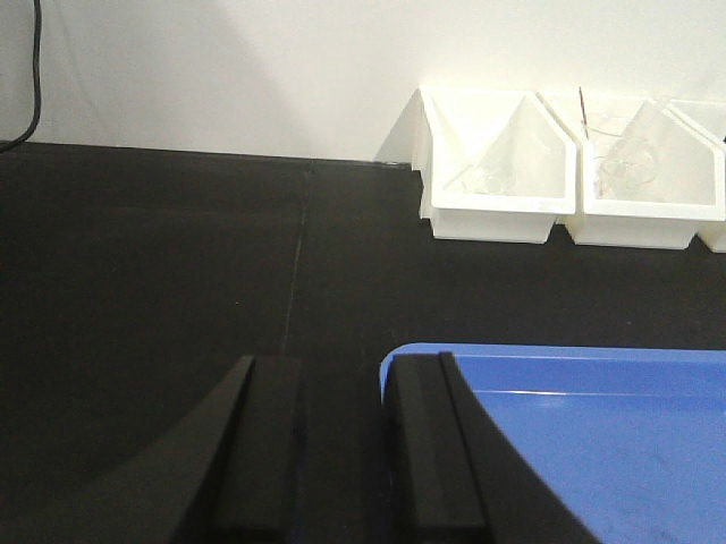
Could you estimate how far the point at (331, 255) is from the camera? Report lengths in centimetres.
Approximately 59.4 cm.
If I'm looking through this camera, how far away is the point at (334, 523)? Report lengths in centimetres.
Approximately 35.1 cm.
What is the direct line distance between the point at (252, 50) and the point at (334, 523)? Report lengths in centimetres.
Approximately 57.3 cm.
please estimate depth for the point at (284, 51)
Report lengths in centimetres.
Approximately 72.1 cm.
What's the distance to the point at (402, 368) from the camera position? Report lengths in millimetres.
Approximately 108 mm.
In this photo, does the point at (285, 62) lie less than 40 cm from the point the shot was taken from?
No.
